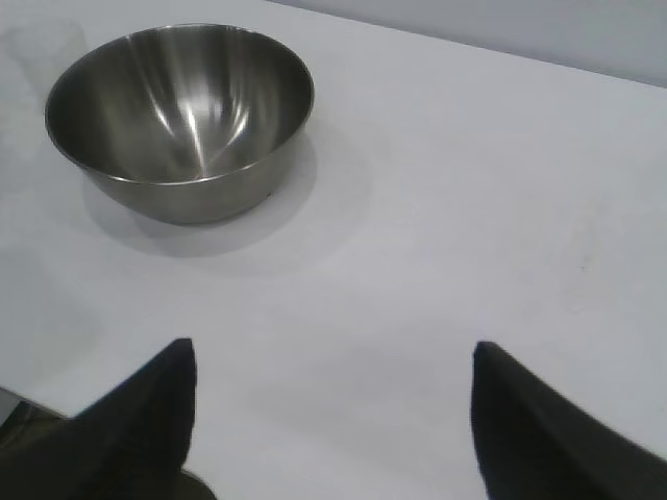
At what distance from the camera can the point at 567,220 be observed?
13.63 inches

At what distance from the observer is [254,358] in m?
0.272

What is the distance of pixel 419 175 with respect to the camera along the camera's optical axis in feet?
1.196

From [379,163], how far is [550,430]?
29.8 cm

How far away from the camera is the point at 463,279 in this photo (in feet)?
1.022

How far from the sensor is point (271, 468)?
240 millimetres

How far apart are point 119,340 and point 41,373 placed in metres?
0.037

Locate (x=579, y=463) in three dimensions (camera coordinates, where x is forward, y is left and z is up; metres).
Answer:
(0.075, -0.034, -0.031)

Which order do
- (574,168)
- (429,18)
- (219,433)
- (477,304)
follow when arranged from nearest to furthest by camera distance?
(219,433)
(477,304)
(574,168)
(429,18)

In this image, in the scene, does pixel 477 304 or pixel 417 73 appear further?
pixel 417 73

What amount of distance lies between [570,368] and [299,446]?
0.475 ft

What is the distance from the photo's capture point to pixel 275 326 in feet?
0.934

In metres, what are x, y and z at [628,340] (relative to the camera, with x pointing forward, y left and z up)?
(0.292, -0.158, -0.055)

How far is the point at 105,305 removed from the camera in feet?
0.944

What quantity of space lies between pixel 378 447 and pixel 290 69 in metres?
0.229

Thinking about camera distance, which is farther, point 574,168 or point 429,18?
point 429,18

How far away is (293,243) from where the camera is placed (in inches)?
12.64

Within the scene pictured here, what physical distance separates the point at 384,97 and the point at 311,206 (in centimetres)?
13.1

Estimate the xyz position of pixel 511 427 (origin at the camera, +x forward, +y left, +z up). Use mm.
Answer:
(99, -32, -35)

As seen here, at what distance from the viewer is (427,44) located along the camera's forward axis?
0.472 m

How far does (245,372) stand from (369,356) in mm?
63

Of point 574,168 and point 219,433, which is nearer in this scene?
point 219,433

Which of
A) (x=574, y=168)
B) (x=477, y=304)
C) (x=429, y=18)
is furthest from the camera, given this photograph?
(x=429, y=18)
